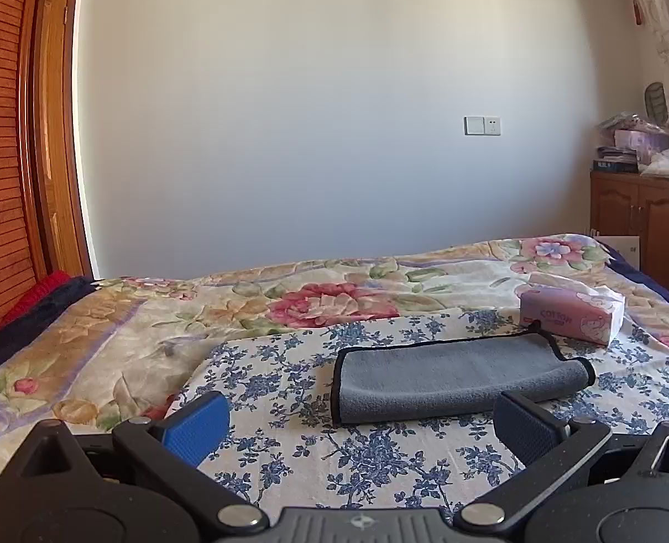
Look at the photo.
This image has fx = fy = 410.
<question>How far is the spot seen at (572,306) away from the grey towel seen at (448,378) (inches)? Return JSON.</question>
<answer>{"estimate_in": 9.0}</answer>
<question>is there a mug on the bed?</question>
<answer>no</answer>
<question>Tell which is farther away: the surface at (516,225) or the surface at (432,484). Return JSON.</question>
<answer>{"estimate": "surface at (516,225)"}</answer>
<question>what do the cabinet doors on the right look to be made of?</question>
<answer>wood</answer>
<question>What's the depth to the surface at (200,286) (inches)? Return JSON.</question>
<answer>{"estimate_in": 39.5}</answer>
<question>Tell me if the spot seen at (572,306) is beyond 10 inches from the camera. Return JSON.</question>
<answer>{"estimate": true}</answer>
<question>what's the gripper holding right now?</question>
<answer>nothing, jaws are open and empty</answer>
